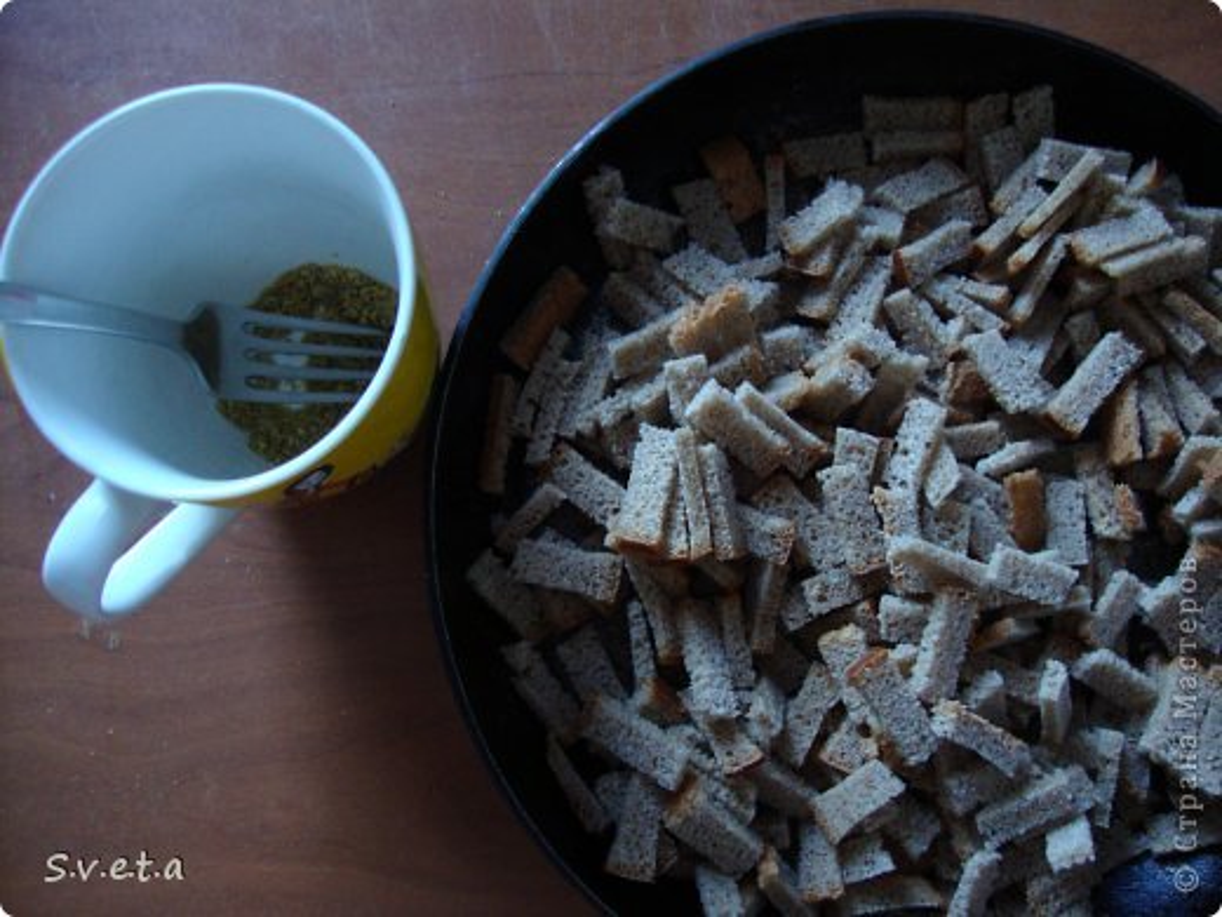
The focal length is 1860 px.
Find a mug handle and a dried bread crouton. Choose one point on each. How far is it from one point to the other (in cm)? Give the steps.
Mug handle: pixel (125, 549), depth ≈ 45.0 cm
Dried bread crouton: pixel (647, 492), depth ≈ 45.9 cm
Offset in the image plane ≈ 12.7 cm
Depth offset = 45.9 - 45.0 = 0.9 cm
Total distance = √(offset in the image plane² + depth offset²) = √(12.7² + 0.9²) = 12.7 cm
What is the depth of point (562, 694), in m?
0.48
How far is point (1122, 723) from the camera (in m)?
0.47
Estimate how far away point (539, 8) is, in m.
0.52
